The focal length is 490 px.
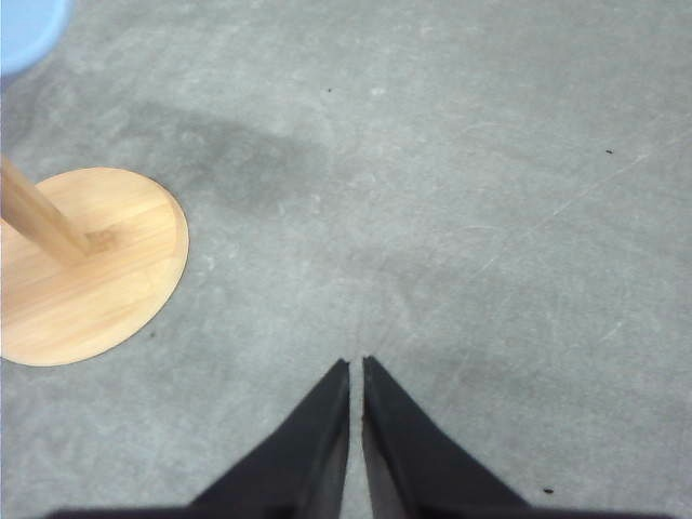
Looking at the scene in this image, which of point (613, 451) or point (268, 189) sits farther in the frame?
point (268, 189)

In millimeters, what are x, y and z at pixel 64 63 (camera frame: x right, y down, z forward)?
(-266, -178, 448)

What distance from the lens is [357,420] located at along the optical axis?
0.926 ft

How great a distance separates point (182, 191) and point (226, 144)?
5.4 cm

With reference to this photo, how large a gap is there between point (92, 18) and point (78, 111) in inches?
5.02

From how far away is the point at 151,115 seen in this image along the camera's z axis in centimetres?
41.0

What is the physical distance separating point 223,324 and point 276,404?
0.210ft

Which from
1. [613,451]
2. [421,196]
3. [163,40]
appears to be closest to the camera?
[613,451]

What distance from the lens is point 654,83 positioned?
15.76 inches

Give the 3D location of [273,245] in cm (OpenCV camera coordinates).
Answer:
(-5.8, -0.8, 34.2)

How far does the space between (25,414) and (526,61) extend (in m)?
0.450

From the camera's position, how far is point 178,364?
0.995ft

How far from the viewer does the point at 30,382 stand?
303 mm

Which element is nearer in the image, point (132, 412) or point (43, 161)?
point (132, 412)

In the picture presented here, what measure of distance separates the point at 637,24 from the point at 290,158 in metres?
0.334

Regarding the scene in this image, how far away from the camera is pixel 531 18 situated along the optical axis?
447 mm

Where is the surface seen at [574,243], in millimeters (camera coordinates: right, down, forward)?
(148, -10, 332)

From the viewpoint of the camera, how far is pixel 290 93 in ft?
1.360

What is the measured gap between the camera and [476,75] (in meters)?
0.415

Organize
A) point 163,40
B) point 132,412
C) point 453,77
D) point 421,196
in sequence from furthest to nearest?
point 163,40 → point 453,77 → point 421,196 → point 132,412

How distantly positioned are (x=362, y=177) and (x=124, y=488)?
24.9 centimetres

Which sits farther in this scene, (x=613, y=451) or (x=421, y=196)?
(x=421, y=196)

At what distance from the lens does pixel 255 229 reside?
349 mm
